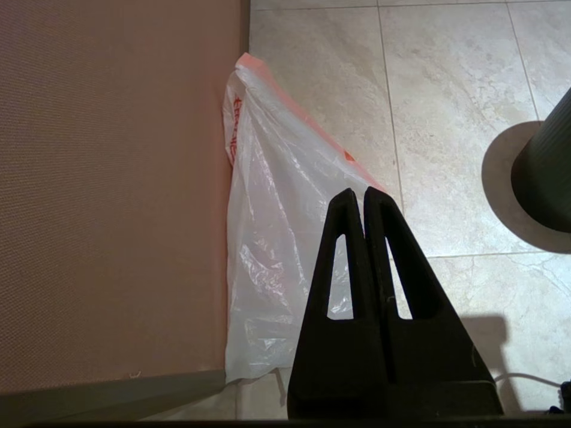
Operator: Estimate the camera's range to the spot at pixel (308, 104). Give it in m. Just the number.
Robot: 0.808
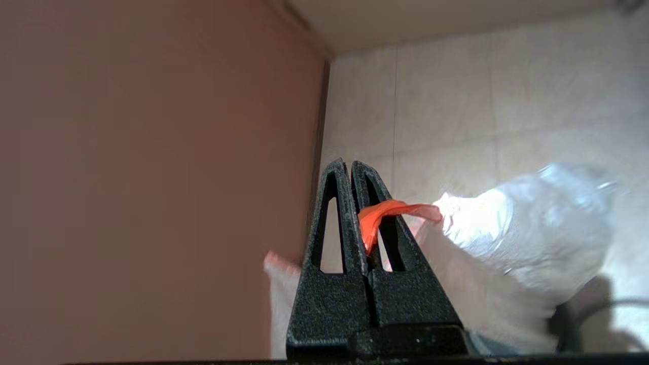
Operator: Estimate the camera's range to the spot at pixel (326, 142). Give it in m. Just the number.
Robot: 1.236
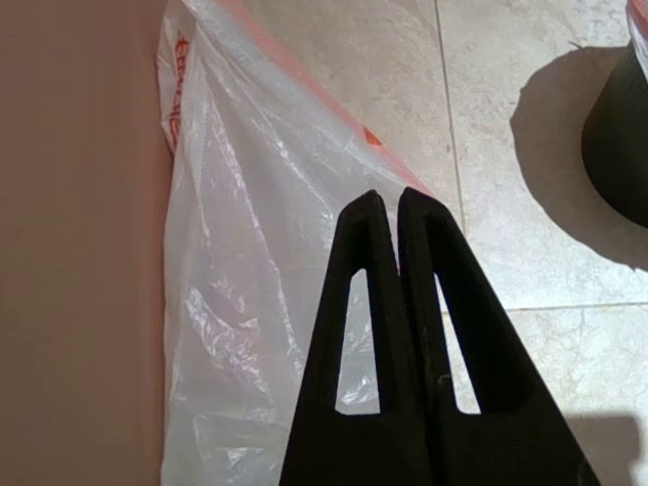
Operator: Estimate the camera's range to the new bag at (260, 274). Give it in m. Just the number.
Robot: 0.523
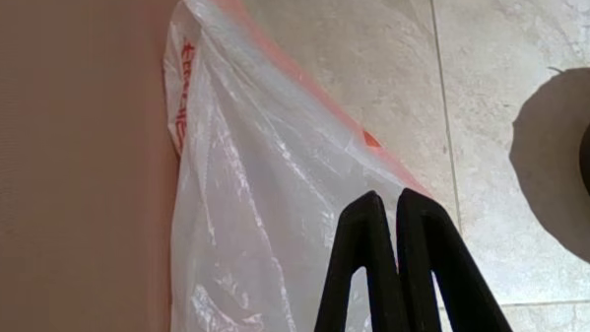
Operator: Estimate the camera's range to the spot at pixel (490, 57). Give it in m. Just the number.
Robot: 0.825
